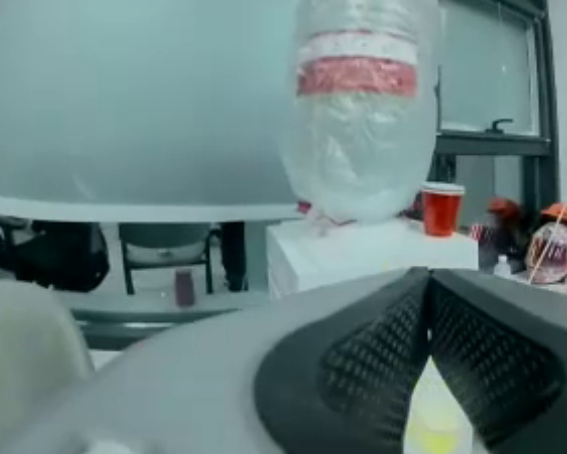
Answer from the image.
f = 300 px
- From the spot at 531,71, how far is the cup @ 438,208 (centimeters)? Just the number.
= 153
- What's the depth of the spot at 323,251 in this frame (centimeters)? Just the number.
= 45
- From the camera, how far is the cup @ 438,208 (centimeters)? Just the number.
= 44
